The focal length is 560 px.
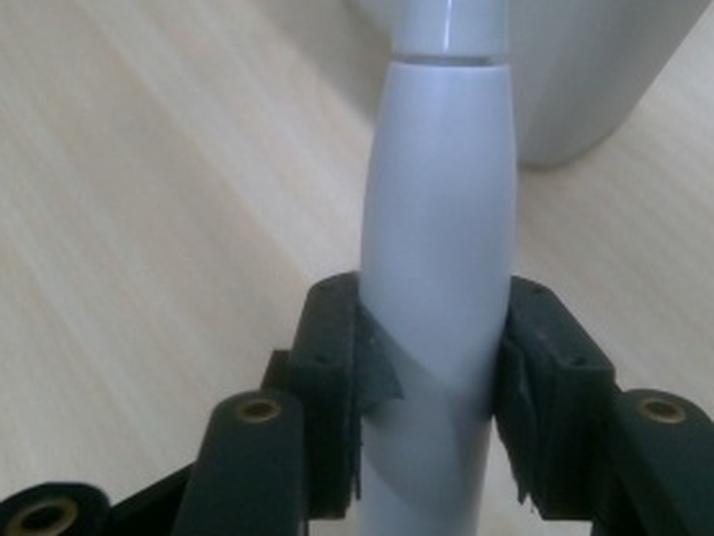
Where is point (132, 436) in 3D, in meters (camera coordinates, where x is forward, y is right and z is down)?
(0.197, -0.079, 0.059)

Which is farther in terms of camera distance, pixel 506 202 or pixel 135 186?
pixel 135 186

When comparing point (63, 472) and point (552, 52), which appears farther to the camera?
point (63, 472)

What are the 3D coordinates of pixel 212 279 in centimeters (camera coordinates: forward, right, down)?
(21.6, -5.5, 0.5)

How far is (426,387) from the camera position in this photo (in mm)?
88

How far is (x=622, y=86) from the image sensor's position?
0.628 ft

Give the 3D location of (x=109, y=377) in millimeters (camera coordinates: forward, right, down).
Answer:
(204, -90, 40)

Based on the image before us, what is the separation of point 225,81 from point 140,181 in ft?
0.19

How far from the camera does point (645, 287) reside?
0.21 m

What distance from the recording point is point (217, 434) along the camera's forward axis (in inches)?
2.54

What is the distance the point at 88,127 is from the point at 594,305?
217 millimetres

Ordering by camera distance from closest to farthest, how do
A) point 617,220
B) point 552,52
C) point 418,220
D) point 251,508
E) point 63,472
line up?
1. point 251,508
2. point 418,220
3. point 552,52
4. point 63,472
5. point 617,220

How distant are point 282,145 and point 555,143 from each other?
0.11 m

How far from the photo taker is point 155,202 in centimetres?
22.7

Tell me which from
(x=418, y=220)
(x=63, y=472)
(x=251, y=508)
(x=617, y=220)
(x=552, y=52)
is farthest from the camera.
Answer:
(x=617, y=220)

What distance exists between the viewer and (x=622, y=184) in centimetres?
22.5

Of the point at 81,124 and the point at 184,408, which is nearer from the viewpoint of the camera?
the point at 184,408

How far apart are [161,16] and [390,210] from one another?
0.731 feet

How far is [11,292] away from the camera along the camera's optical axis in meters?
0.22

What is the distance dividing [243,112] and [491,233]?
0.18m

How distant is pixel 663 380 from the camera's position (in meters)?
0.20

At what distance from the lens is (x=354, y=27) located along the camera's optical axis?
252 millimetres
